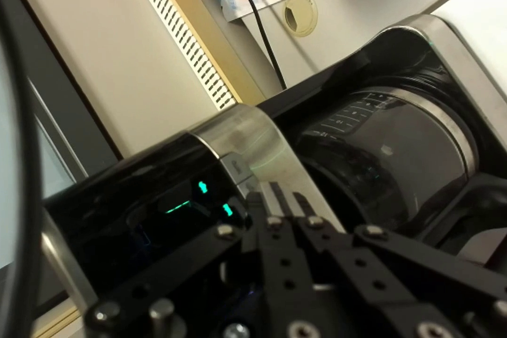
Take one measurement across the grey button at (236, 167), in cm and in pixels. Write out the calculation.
Actual span ≈ 1.6 cm
Opposite edges: (227, 154), (244, 179)
Span in pixels = √((244 - 227)² + (179 - 154)²) = 30 px
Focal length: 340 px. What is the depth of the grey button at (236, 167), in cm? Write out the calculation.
Depth = focal length · actual span / span in pixels = 340 · 1.6 / 30 = 18.1 cm
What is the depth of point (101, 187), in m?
0.169
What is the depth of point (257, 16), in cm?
64.7
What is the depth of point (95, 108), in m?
0.574
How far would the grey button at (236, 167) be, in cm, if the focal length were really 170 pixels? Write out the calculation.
Depth = focal length · actual span / span in pixels = 170 · 1.6 / 30 = 9.1 cm
